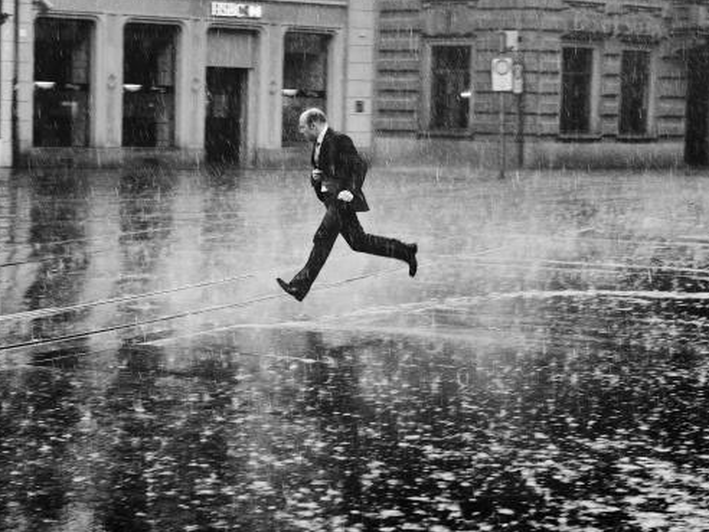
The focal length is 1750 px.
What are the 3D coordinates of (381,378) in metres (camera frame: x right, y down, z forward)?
(0.15, 0.65, 10.12)

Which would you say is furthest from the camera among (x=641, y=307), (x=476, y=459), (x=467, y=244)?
(x=467, y=244)

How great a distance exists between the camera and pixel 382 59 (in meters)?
53.7

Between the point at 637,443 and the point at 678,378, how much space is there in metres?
2.15

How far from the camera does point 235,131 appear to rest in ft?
151

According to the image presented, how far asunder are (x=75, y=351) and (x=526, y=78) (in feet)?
132

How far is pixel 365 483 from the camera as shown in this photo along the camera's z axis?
7269mm

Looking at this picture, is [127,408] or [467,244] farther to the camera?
[467,244]

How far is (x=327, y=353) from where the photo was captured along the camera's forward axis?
11.1m

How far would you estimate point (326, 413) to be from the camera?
29.4 feet

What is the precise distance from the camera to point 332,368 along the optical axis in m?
10.5

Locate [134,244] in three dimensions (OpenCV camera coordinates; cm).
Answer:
(-243, -24, 1929)

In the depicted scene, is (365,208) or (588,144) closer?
(365,208)

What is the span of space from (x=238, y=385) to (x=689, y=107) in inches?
1948

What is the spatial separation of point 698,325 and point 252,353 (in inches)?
144

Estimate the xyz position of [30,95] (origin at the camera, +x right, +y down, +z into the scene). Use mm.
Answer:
(-7631, -4011, 41147)

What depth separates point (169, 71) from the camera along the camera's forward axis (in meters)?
44.0

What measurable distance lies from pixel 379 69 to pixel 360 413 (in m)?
45.2

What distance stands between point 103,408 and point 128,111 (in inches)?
1376

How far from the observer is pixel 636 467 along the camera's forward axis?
7.68 m

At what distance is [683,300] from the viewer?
1458 centimetres

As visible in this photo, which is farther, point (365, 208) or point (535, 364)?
point (365, 208)

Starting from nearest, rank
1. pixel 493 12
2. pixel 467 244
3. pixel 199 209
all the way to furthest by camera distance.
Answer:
pixel 467 244 → pixel 199 209 → pixel 493 12
